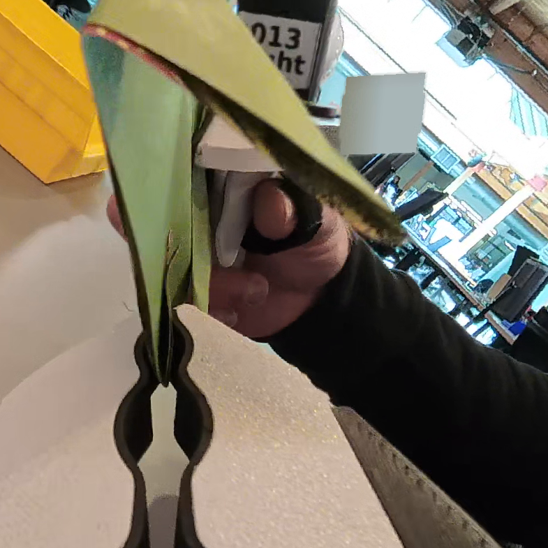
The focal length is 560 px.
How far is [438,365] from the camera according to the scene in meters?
0.40

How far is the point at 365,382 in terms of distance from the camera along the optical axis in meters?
0.39

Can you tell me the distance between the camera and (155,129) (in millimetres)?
100

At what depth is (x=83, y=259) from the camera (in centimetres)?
48.6

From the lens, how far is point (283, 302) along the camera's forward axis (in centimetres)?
31.9

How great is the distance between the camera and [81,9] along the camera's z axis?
4039 millimetres
